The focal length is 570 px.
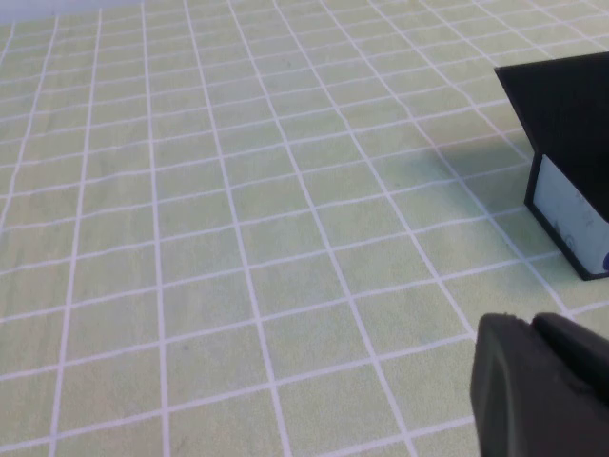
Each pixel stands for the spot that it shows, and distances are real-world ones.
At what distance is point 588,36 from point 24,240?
0.491 m

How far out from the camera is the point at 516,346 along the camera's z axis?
3.73 inches

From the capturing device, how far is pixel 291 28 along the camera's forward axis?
1.981ft

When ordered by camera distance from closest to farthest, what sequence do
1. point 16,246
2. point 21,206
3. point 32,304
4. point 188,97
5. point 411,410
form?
point 411,410
point 32,304
point 16,246
point 21,206
point 188,97

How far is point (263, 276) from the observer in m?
0.319

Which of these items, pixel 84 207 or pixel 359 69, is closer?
pixel 84 207

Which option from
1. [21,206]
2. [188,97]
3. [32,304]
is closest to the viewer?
[32,304]

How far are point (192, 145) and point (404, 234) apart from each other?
19.0cm

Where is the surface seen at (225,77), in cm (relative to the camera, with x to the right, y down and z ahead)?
(-6.9, -14.6, 52.6)

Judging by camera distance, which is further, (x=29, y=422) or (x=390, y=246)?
(x=390, y=246)

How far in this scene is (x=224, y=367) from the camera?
0.273 m

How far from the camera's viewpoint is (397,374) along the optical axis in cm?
26.1

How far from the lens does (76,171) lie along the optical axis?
42.4 centimetres

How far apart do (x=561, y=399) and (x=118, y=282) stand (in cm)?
28.4

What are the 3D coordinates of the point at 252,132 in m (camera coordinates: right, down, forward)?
(-0.037, -0.081, 0.444)

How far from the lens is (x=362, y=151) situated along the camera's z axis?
40.8 cm

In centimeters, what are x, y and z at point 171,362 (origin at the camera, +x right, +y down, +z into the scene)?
(-6.2, 6.0, 27.8)

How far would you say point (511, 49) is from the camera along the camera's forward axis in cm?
51.1

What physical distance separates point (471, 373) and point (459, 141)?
324 millimetres

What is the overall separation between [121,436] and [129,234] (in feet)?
0.469

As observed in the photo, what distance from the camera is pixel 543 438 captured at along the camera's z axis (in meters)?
0.066

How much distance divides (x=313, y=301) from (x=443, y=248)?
8.1 centimetres

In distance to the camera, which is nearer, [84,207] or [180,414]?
[180,414]
